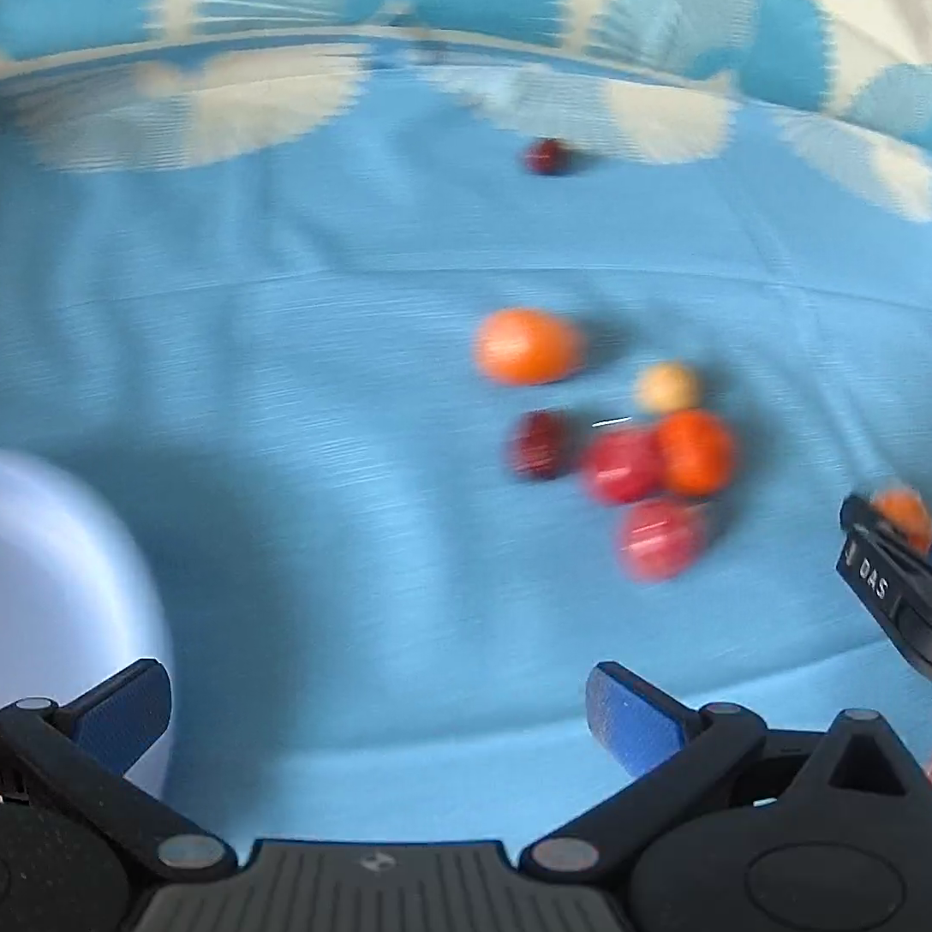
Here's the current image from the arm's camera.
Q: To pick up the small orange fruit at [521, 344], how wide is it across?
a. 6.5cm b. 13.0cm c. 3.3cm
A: c. 3.3cm
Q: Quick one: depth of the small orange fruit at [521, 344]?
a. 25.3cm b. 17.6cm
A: a. 25.3cm
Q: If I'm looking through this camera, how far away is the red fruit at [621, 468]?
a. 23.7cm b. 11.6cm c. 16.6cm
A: a. 23.7cm
